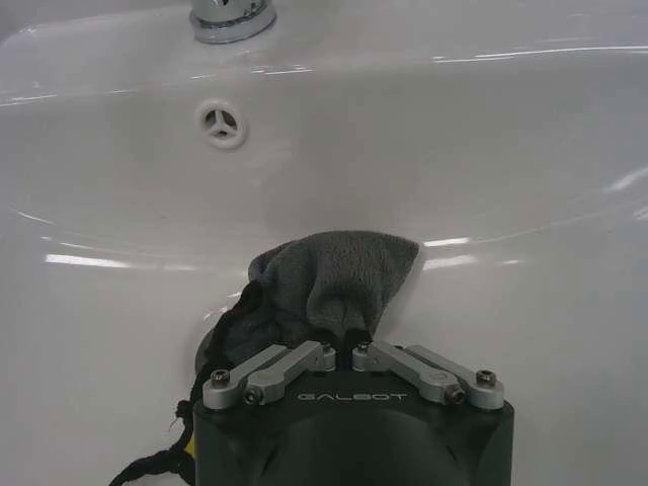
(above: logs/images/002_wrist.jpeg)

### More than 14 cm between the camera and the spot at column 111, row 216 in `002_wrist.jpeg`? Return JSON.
{"estimate": true}

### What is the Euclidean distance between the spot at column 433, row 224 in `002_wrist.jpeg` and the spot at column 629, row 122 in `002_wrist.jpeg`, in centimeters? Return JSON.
{"estimate_cm": 10.6}

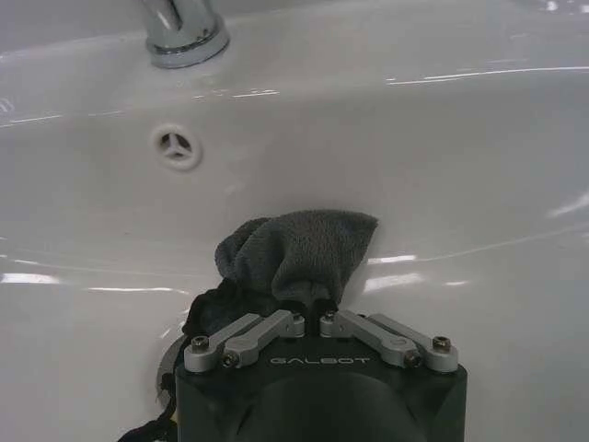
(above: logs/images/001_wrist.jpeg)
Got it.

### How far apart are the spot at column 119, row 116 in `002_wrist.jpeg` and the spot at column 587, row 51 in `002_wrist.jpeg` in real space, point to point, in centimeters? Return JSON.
{"estimate_cm": 24.2}

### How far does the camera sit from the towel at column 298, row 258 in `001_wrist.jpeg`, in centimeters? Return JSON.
{"estimate_cm": 18.0}

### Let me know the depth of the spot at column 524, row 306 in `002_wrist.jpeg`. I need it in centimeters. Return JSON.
{"estimate_cm": 23.3}

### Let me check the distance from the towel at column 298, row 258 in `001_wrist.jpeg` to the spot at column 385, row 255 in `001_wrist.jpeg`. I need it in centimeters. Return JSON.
{"estimate_cm": 8.1}

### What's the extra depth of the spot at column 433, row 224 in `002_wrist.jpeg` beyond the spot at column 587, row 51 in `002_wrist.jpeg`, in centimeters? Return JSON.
{"estimate_cm": 6.9}

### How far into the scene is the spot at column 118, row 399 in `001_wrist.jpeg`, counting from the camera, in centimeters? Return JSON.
{"estimate_cm": 22.5}

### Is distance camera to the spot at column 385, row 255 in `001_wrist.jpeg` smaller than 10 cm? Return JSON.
{"estimate": false}

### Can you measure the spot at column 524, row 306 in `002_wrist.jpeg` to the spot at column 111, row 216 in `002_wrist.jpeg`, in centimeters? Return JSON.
{"estimate_cm": 27.3}

